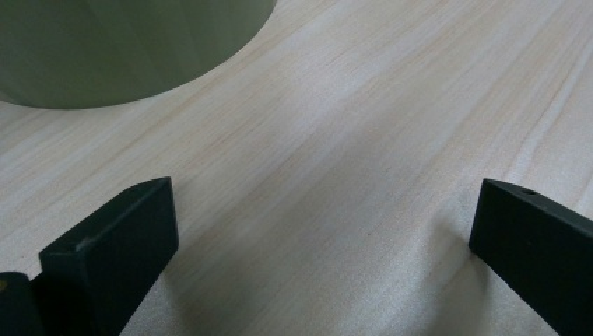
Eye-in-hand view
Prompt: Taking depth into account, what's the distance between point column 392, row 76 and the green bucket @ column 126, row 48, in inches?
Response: 4.0 in

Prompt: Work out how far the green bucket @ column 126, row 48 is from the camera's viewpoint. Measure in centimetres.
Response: 10.0 cm

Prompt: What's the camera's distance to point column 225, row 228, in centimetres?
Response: 9.9 cm

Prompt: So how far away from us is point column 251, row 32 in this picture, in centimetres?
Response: 13.6 cm

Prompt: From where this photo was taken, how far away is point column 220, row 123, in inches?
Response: 4.6 in

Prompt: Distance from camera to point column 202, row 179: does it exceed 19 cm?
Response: No

